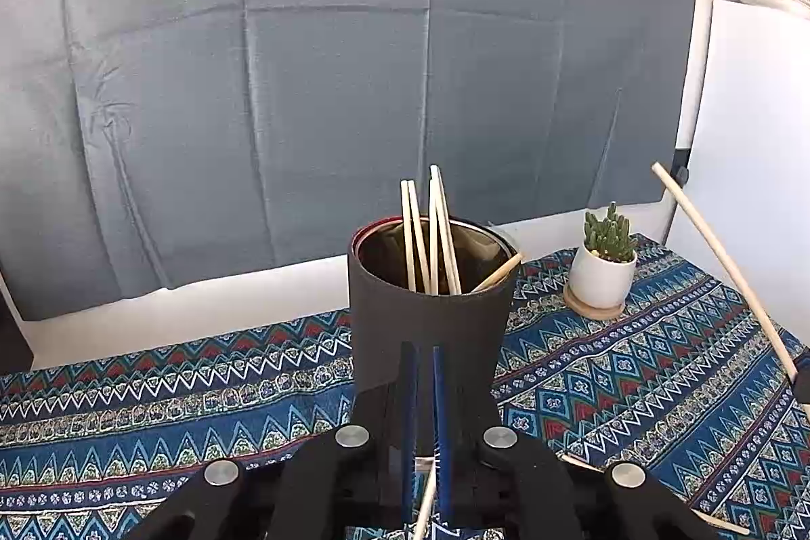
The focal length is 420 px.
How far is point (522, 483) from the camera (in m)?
0.066
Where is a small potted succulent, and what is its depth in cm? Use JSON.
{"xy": [601, 273], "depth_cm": 44.0}
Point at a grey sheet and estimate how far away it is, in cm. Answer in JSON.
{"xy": [217, 26], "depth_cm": 33.8}
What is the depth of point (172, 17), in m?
0.312
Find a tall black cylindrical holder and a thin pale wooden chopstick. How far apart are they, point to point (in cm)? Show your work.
Tall black cylindrical holder: pixel (390, 316), depth ~ 22.7 cm
Thin pale wooden chopstick: pixel (510, 264), depth ~ 24.8 cm
Offset across the image ~ 7.6 cm
Depth offset = 24.8 - 22.7 = 2.1 cm
Total distance = sqrt(offset across the image**2 + depth offset**2) = sqrt(7.6**2 + 2.1**2) = 7.9 cm
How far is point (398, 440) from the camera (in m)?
0.080
